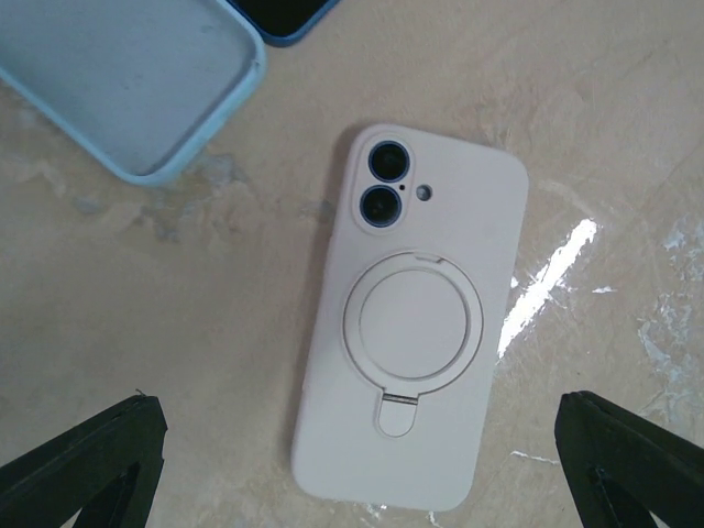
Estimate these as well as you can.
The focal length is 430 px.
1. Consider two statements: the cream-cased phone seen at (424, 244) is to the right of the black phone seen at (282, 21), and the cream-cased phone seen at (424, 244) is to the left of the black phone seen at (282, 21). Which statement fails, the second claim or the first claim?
the second claim
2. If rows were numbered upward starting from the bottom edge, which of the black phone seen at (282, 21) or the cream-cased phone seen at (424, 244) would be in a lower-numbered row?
the cream-cased phone
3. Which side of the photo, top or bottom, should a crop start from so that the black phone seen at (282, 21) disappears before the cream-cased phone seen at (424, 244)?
top
